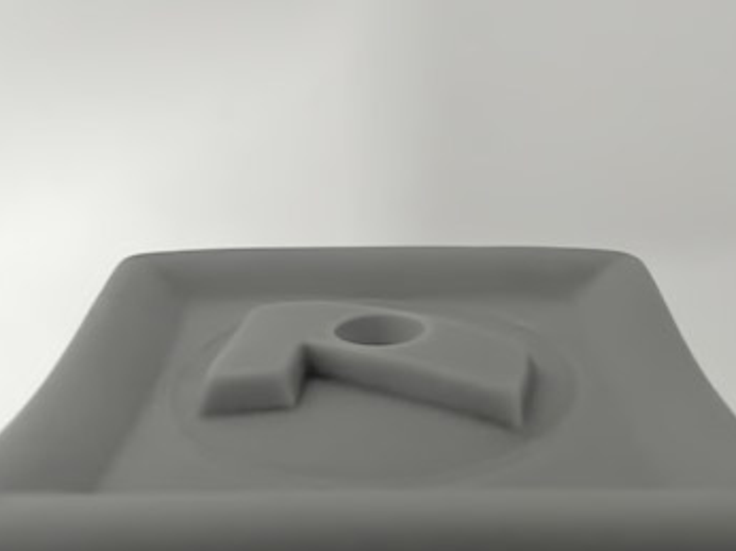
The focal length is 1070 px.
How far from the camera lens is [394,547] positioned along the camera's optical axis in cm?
6.9

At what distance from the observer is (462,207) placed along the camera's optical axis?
0.172 metres

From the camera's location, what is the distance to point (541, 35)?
0.534 feet

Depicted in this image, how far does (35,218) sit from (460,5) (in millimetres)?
75

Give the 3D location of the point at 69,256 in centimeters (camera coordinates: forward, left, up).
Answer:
(17.6, 4.8, 0.3)

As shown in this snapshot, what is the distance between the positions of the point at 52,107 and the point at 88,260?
25 millimetres

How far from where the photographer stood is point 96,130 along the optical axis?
0.556 feet

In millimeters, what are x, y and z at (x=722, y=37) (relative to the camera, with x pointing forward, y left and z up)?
(162, -54, 36)

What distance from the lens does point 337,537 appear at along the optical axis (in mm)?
70

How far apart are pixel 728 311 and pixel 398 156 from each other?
60 mm

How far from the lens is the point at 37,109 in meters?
0.169

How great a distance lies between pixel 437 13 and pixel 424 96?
0.013 m

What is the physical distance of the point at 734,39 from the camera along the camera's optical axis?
0.162 m

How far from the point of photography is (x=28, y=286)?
0.584ft

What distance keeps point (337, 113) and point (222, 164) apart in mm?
20

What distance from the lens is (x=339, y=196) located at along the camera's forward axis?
0.562ft

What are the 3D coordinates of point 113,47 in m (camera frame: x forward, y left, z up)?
(0.165, 0.039, 0.035)
